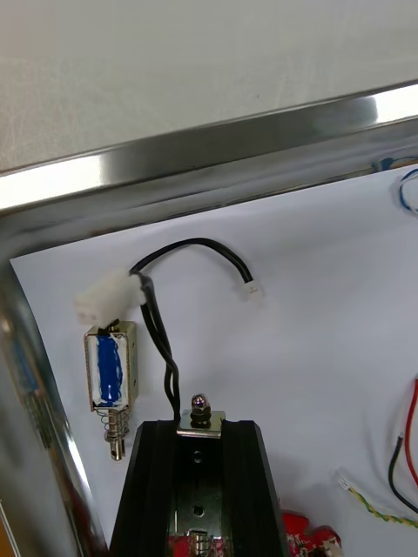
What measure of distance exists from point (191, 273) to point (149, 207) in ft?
0.100

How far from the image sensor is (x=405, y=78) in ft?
0.439

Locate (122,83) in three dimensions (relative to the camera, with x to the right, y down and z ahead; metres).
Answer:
(-0.028, -0.067, 0.121)

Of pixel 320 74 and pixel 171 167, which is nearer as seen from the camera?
pixel 171 167

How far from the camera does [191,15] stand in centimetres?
12.1

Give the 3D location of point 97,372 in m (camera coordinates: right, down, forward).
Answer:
(-0.036, 0.036, 0.120)

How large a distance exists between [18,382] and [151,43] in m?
0.130

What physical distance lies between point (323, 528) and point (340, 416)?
1.83 inches

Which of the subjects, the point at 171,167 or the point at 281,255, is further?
the point at 281,255

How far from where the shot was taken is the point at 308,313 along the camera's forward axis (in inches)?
5.49

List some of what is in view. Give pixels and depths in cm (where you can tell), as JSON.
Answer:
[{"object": "black cable", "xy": [199, 241]}, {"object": "metal tray", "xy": [261, 131], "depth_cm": 9.9}]

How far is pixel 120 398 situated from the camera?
0.399ft

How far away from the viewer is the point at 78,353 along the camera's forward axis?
130 mm

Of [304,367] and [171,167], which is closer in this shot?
[171,167]

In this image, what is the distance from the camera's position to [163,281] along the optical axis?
130mm

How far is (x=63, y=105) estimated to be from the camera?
12.0 cm

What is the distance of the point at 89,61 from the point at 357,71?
10.1 cm

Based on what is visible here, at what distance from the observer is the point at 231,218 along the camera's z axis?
0.429 feet
